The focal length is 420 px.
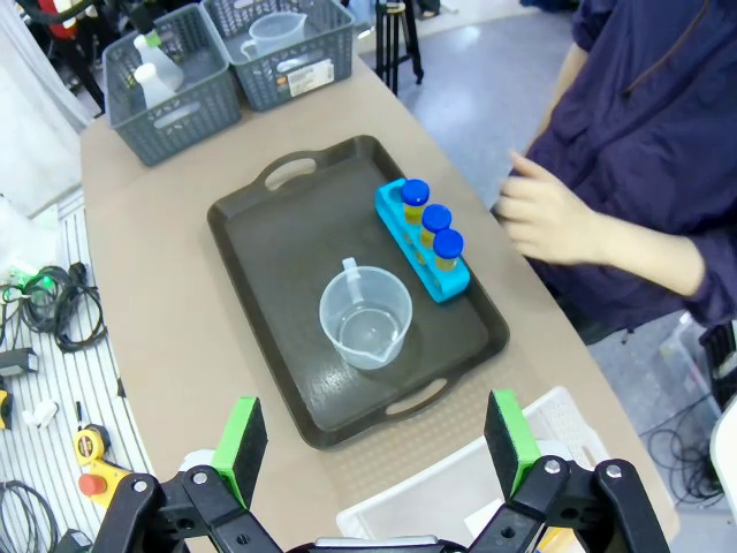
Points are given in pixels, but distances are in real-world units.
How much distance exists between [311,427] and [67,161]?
1.92 meters

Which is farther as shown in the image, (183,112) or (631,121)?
(183,112)

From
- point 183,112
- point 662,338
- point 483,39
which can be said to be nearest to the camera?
point 183,112

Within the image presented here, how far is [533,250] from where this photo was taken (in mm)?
426

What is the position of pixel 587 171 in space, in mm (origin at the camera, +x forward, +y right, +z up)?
(502, 296, 154)

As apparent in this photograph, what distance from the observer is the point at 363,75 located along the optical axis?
726mm

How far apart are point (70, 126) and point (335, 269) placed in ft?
6.48

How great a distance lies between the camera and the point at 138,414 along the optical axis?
19.99 inches

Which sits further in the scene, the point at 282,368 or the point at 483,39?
the point at 483,39

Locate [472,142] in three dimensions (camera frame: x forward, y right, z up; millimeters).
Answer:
(1798, 471, 649)

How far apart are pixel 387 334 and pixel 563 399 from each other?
9.13 inches

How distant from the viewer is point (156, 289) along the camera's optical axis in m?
0.58

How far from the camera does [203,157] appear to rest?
0.67 m

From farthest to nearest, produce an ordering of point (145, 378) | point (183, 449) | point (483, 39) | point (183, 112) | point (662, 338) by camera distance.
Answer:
point (483, 39) → point (662, 338) → point (183, 112) → point (145, 378) → point (183, 449)

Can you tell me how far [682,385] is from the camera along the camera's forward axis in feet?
4.32

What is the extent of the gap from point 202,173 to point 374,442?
506mm

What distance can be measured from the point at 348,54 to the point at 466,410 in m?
0.61

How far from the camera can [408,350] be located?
0.53m

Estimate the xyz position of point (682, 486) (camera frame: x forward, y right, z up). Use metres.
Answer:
(1.162, 1.216, -0.784)

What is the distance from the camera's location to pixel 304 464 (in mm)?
480

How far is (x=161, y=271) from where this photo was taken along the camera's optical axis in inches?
23.17

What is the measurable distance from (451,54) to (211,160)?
6.235 ft

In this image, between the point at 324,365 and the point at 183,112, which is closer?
the point at 324,365
